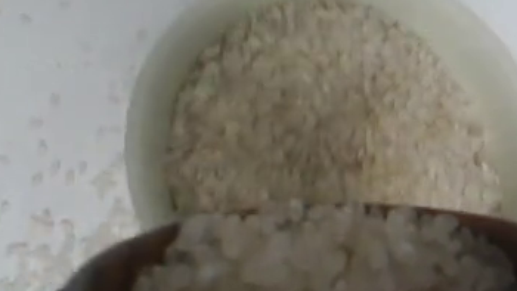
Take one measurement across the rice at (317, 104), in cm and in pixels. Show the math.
True size ≈ 9.6 cm
Edges: (176, 104), (473, 104)
Size in pixels = 473 - 176 = 297 px
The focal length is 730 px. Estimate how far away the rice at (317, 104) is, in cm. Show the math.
Depth = focal length × true size / size in pixels = 730 × 9.6 / 297 = 23.6 cm
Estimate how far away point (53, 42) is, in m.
0.262
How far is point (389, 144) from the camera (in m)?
0.226
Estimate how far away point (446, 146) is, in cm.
23.3
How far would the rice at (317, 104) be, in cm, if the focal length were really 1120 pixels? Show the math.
Depth = focal length × true size / size in pixels = 1120 × 9.6 / 297 = 36.2 cm
